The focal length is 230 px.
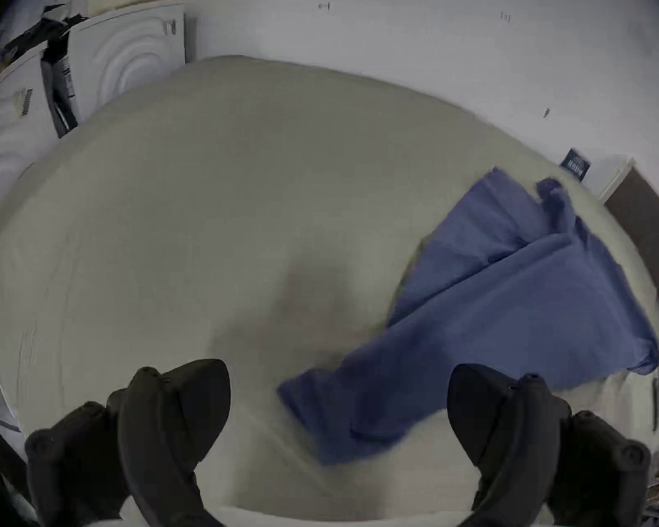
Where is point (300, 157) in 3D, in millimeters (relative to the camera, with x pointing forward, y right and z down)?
(258, -35, -125)

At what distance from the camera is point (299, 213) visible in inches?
8.07

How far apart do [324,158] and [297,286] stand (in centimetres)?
17.2

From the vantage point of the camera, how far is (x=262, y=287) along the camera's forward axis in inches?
6.32

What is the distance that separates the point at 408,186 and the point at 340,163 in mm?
84

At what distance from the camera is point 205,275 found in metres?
0.159

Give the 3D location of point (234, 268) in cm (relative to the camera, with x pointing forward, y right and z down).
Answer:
(16.6, -7.0, 0.4)

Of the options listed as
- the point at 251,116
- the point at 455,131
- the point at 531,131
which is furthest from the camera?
the point at 531,131

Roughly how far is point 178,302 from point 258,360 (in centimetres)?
7.2

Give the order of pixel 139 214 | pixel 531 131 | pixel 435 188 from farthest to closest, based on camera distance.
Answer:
pixel 531 131 → pixel 435 188 → pixel 139 214

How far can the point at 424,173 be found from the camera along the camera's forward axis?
28.1 centimetres

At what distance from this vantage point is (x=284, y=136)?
284mm

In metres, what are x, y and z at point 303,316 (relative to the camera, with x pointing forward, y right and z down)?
(0.153, -0.018, 0.036)

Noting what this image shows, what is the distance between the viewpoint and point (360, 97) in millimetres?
455

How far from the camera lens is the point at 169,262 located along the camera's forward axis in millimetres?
159

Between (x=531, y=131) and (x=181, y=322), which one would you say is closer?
(x=181, y=322)

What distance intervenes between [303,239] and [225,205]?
0.082 metres

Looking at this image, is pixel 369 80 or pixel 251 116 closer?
pixel 251 116

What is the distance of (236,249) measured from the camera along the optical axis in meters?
0.175

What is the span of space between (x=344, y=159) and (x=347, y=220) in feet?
0.348

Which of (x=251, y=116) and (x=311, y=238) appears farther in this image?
(x=251, y=116)

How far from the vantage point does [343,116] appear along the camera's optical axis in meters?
0.358
